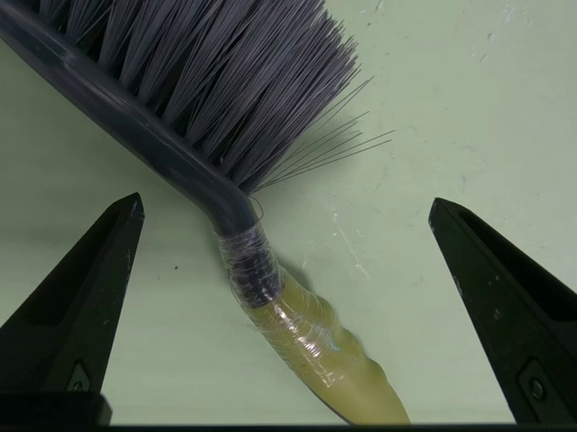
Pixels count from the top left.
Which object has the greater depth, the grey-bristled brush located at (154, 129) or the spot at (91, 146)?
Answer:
the spot at (91, 146)
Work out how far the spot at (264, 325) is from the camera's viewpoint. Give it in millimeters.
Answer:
145 millimeters
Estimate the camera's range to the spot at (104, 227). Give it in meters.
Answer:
0.097 meters
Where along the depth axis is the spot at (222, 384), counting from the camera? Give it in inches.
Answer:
7.0 inches
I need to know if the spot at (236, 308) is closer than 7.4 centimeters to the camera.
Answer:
no
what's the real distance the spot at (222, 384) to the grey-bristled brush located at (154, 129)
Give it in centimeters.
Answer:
12.6 centimeters
